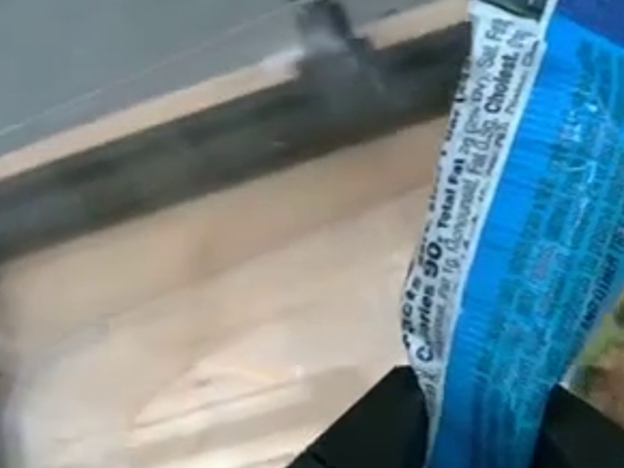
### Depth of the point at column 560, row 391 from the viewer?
8.7 cm

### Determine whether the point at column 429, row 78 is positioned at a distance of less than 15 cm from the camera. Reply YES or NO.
NO

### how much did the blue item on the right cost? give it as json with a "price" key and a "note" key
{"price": null, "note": "can't tell the price from the photo"}

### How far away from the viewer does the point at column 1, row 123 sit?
28.5 cm

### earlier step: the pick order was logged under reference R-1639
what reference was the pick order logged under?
R-1639

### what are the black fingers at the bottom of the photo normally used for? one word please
gripping

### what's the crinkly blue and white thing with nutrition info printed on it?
a packaged food item in a wrapper

